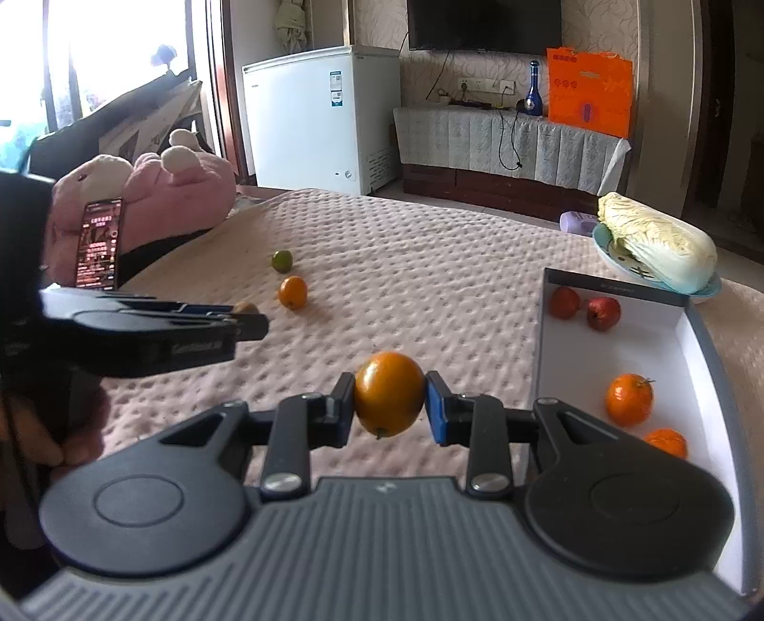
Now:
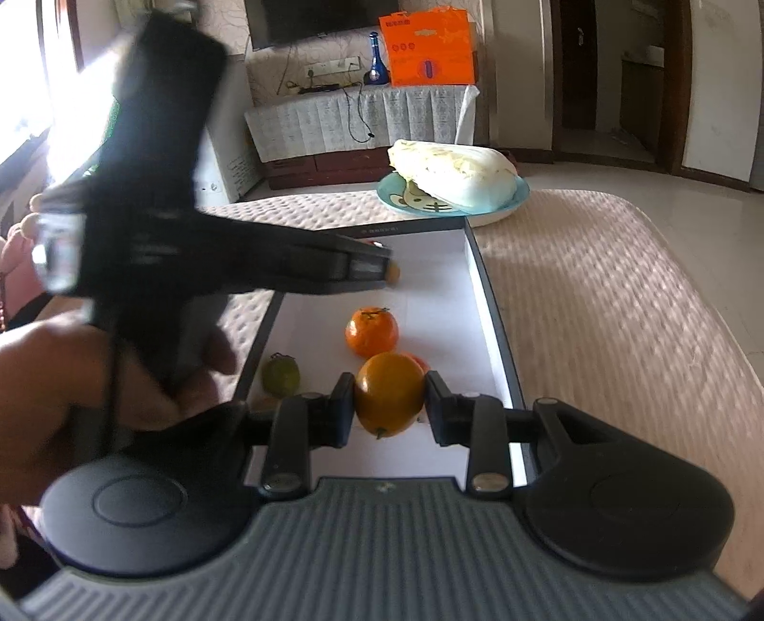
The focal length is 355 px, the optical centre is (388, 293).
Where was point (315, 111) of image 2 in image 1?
[467, 125]
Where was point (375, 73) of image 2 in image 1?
[530, 102]
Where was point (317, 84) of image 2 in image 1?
[469, 99]
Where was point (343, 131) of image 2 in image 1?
[491, 153]
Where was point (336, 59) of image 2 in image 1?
[492, 79]
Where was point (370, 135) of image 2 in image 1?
[518, 164]
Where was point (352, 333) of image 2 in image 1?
[618, 398]
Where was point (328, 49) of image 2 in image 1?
[485, 66]
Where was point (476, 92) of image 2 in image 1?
[628, 147]
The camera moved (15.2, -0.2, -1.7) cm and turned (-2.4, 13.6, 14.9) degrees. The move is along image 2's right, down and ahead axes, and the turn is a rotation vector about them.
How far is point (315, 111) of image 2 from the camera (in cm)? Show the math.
Same point in image 1: (467, 125)
Lens distortion: too large to triangulate
Estimated depth ~ 160.6 cm
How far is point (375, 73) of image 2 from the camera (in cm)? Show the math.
Same point in image 1: (530, 102)
Lens distortion: too large to triangulate
Estimated depth ~ 165.5 cm
